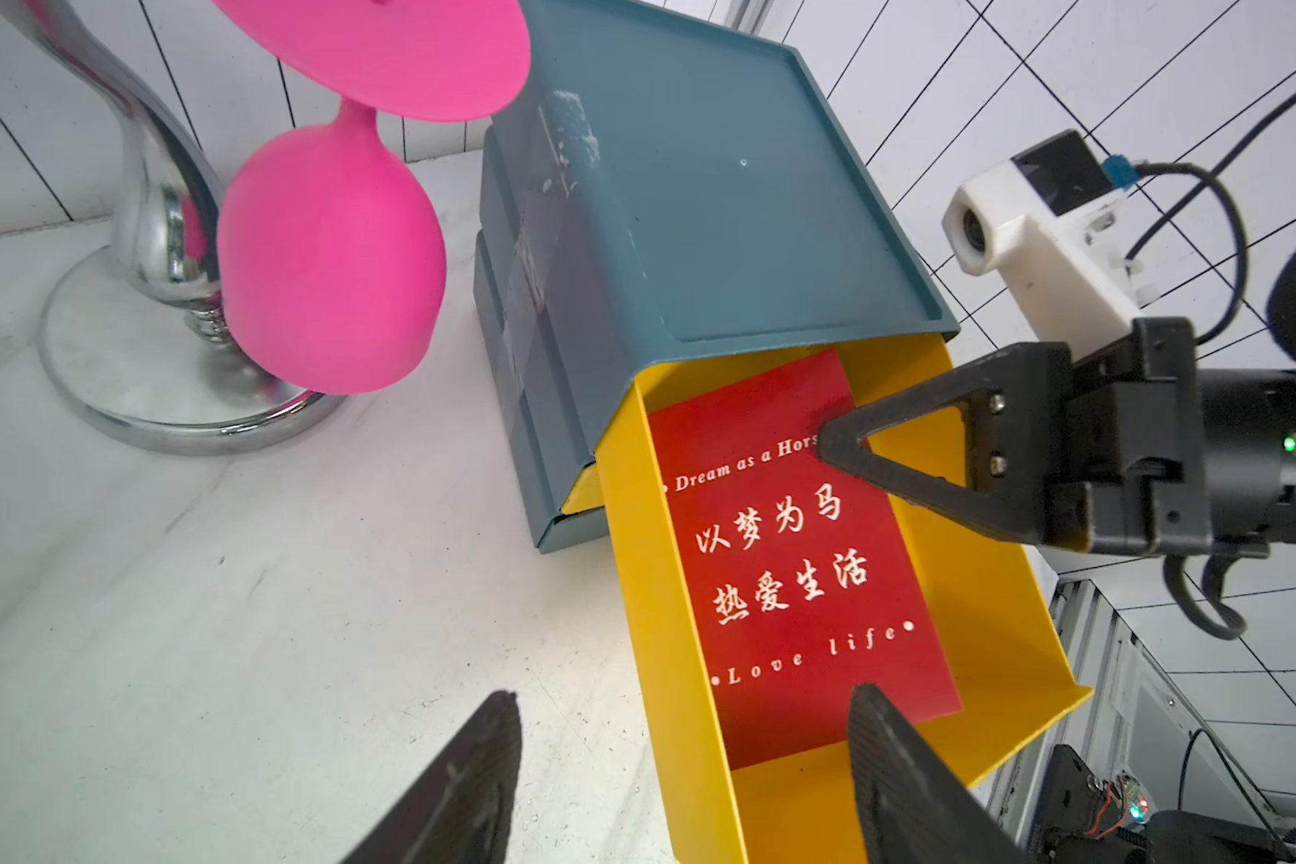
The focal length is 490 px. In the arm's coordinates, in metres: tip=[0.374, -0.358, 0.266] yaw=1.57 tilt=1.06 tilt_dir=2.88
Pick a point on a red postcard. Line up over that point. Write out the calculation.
Red postcard: at (813, 618)
Going straight down, the gripper lands at: (496, 724)
Offset right in the image ≈ 0.094 m
Offset up in the image ≈ 0.033 m
Image right, in the arm's axes = (cos(yaw), sin(yaw)) = (cos(1.57), sin(1.57)) = (0.001, 1.000)
Image up, in the arm's axes = (-sin(yaw), cos(yaw)) = (-1.000, 0.001)
Move = offset right × image right + offset up × image up = 0.094 × (0.001, 1.000) + 0.033 × (-1.000, 0.001) = (-0.033, 0.094) m
New position = tip + move = (0.374, -0.358) + (-0.033, 0.094) = (0.341, -0.264) m
Distance to move = √((-0.033)² + 0.094²) = 0.100 m
Lined up before moving (within 0.02 m)? 0.100 ≥ 0.02, so no
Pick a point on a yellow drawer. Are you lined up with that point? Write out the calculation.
Yellow drawer: at (734, 819)
Going straight down, the gripper lands at: (496, 724)
Offset right in the image ≈ 0.042 m
Offset up in the image ≈ -0.024 m
Image right, in the arm's axes = (cos(yaw), sin(yaw)) = (cos(1.57), sin(1.57)) = (0.001, 1.000)
Image up, in the arm's axes = (-sin(yaw), cos(yaw)) = (-1.000, 0.001)
Move = offset right × image right + offset up × image up = 0.042 × (0.001, 1.000) + (-0.024) × (-1.000, 0.001) = (0.024, 0.042) m
New position = tip + move = (0.374, -0.358) + (0.024, 0.042) = (0.398, -0.316) m
Distance to move = √(0.024² + 0.042²) = 0.048 m
Lined up (within 0.02 m)? 0.048 ≥ 0.02, so no
